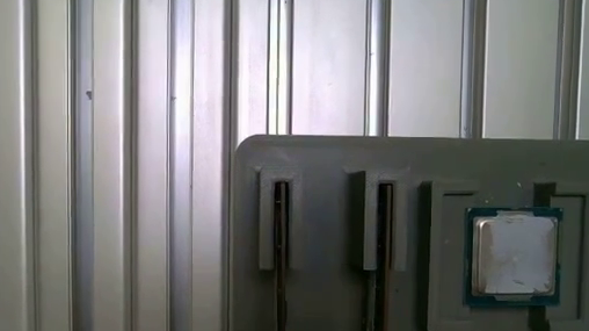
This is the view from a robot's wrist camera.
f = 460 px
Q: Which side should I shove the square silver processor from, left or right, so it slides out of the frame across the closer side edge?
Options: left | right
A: left
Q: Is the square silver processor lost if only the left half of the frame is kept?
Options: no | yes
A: yes
